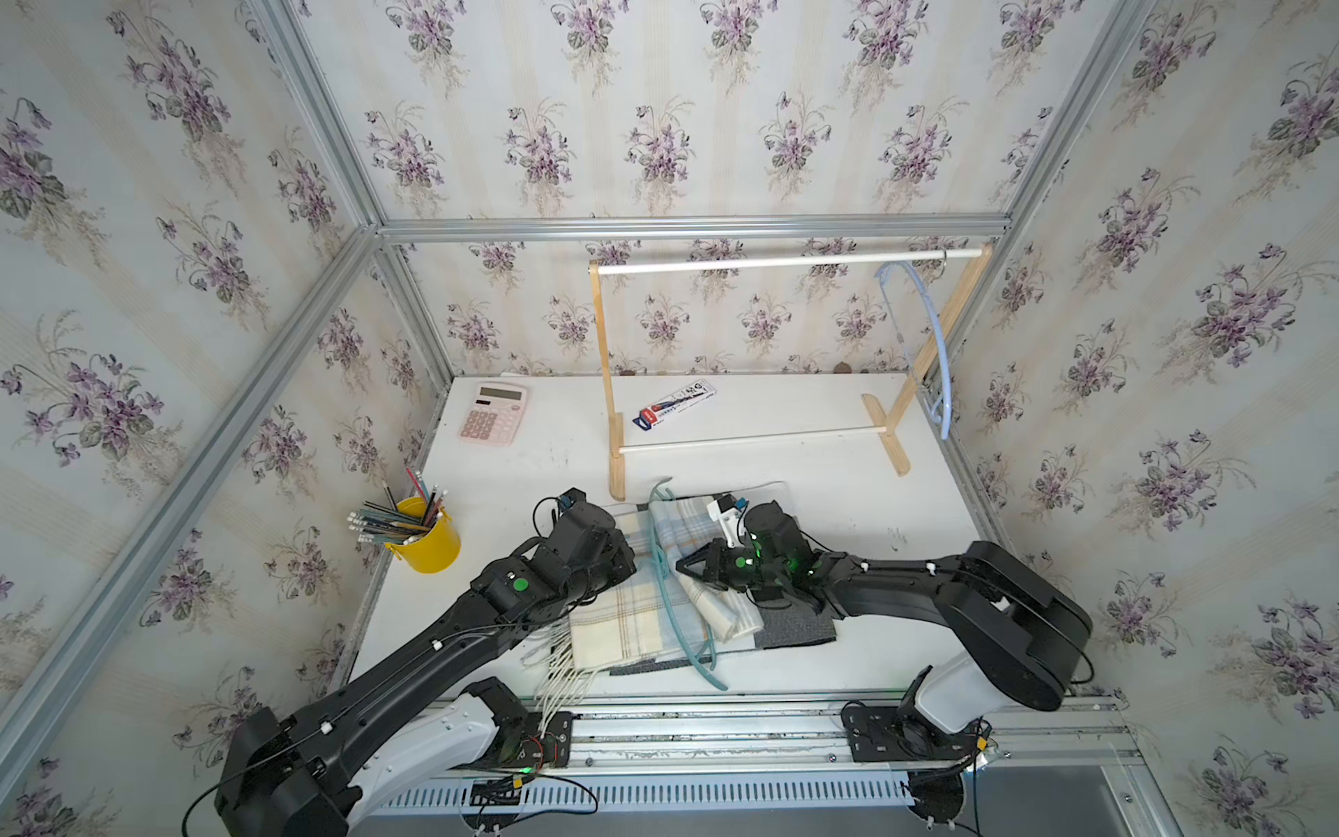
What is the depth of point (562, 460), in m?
1.080
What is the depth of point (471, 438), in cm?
109.9
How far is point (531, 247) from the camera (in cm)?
103.9
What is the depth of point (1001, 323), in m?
1.038
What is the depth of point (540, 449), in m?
1.096
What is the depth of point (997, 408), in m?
1.054
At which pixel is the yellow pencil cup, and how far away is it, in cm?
(439, 552), 88.6 cm
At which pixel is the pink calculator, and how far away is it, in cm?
(493, 414), 113.1 cm
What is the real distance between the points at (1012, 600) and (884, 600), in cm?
12.3
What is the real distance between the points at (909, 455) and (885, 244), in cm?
43.9
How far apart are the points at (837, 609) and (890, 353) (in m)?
0.796
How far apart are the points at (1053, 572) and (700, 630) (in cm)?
64.6
